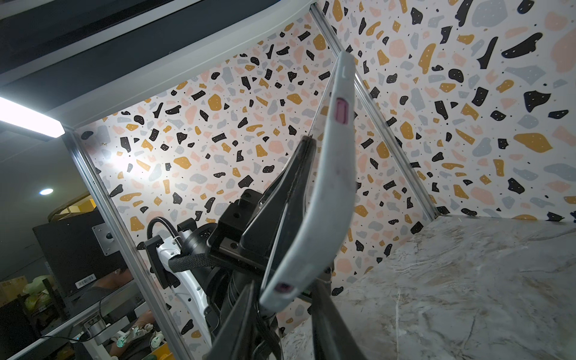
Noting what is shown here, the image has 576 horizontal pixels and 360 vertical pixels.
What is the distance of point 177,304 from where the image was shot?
68.3cm

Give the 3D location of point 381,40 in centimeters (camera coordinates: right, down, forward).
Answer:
(33.0, -43.7, 68.3)

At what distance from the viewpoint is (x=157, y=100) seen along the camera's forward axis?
784mm

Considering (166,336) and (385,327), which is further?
(166,336)

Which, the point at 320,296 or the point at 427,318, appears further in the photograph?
the point at 427,318

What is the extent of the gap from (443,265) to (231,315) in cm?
66.9

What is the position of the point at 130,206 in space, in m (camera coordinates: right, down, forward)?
(-0.536, 0.094, 0.706)

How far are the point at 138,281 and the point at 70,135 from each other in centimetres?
51.2

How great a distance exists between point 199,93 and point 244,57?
0.782ft

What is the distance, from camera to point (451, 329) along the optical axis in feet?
1.272

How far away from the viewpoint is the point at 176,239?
36.4 centimetres

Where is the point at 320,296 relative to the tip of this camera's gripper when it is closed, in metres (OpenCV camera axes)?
(0.016, -0.006, -0.013)

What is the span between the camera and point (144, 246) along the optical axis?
369 mm

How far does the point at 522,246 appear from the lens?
1.515 feet

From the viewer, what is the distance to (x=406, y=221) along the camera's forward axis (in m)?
0.816

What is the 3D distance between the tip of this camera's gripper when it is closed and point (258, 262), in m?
0.054

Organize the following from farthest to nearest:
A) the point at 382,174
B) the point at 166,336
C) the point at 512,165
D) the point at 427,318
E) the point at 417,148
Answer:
the point at 382,174 > the point at 417,148 > the point at 166,336 > the point at 512,165 > the point at 427,318

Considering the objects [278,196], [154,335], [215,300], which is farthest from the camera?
[154,335]

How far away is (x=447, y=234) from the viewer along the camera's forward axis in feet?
2.114

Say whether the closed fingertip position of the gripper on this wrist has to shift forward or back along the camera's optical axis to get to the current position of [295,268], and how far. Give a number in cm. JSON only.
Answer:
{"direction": "back", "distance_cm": 4.2}

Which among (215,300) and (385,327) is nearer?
(215,300)

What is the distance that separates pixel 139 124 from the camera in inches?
29.84

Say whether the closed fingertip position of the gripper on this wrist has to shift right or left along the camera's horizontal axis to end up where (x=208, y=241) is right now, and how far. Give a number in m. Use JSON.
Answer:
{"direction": "left", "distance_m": 0.058}

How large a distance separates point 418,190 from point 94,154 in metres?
1.223

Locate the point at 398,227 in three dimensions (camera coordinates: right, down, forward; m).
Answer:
(0.460, 0.185, 0.809)

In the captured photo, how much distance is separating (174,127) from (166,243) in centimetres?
53.9

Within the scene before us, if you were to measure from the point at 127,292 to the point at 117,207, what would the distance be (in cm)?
29.7
